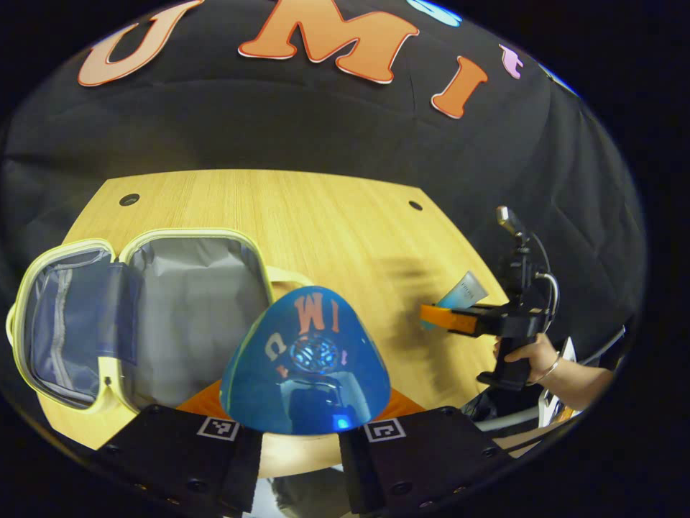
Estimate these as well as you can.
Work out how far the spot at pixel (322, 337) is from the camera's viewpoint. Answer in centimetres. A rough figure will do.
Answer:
Around 8 cm.
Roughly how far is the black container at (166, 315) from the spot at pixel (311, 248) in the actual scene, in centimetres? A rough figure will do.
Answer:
I can't spot any black container.
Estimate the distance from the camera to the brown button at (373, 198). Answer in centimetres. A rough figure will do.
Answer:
This image doesn't seem to have a brown button in it.
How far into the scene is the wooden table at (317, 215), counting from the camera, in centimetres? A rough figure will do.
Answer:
Roughly 52 cm from the viewpoint.
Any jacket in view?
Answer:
nope
